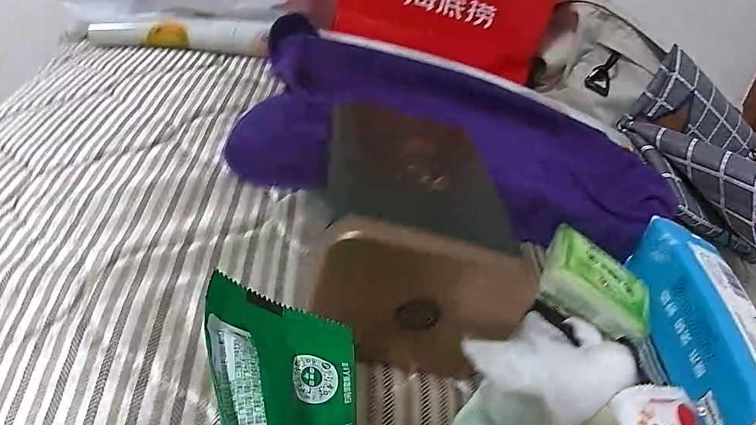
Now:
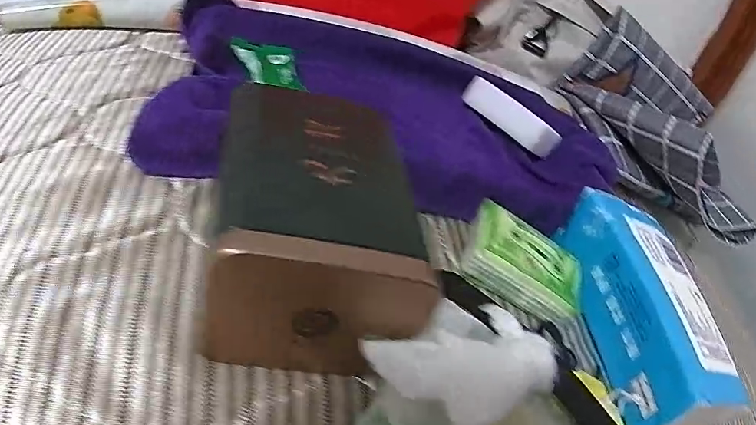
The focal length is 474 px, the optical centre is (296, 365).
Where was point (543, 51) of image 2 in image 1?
[605, 90]
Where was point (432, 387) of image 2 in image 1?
[530, 380]
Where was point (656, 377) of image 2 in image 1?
[722, 392]
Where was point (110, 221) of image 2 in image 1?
[210, 220]
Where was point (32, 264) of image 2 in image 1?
[131, 253]
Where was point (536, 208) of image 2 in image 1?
[606, 236]
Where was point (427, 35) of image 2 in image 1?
[496, 72]
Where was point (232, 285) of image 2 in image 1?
[345, 272]
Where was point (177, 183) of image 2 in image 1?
[274, 192]
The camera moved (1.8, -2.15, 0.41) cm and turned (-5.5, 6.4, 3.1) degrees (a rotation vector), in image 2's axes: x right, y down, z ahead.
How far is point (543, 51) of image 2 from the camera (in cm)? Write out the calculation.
Match in image 1: (605, 90)
Lens distortion: too large to triangulate
Depth ≈ 39.3 cm
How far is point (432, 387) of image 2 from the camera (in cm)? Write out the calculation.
Match in image 1: (530, 380)
Lens distortion: too large to triangulate
Depth ≈ 14.6 cm
